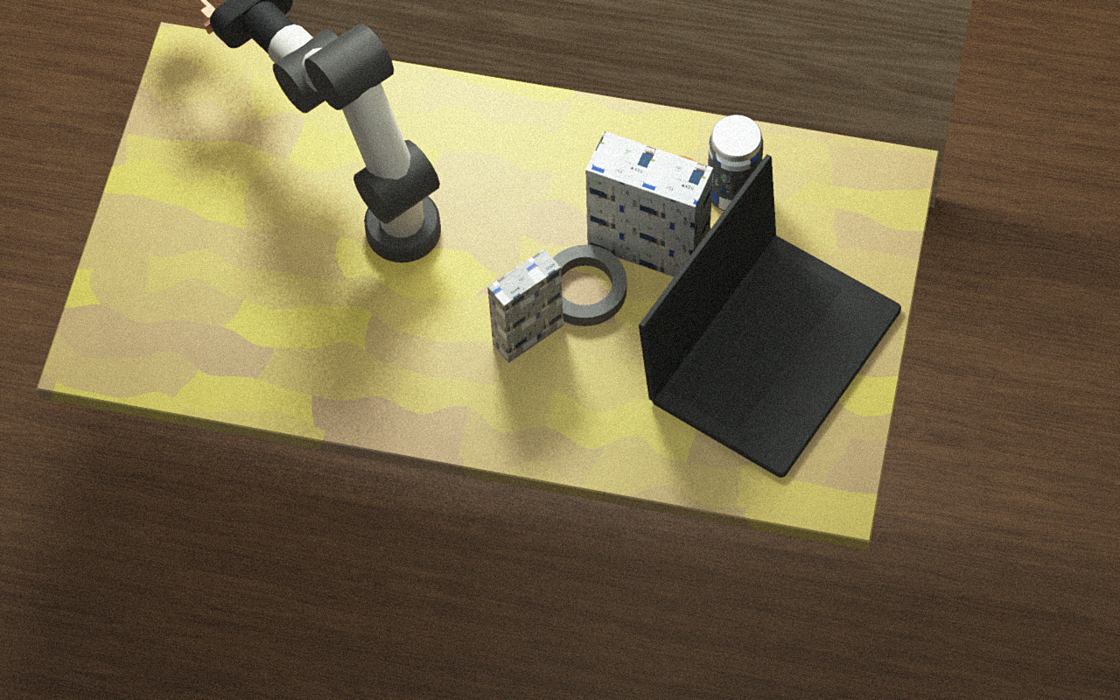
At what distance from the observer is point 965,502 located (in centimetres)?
445.3

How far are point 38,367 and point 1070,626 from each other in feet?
5.64

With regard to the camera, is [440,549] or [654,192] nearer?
[654,192]

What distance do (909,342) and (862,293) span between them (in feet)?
2.59

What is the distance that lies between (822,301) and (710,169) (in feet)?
0.86

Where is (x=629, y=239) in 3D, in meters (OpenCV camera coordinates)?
(0.095, -0.151, 3.815)

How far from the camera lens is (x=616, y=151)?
3716 mm

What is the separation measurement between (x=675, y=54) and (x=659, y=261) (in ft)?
2.42

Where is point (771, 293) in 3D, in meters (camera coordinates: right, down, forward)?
(0.289, -0.077, 3.827)

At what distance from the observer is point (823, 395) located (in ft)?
12.30

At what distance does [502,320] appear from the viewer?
3.70 m

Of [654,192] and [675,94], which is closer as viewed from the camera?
[654,192]

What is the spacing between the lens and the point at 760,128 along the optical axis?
13.020 feet

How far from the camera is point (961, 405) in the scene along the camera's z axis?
4536mm

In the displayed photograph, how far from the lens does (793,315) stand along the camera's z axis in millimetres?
3809

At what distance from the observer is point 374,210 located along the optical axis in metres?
3.79

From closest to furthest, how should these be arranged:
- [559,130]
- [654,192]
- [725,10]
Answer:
[654,192]
[559,130]
[725,10]
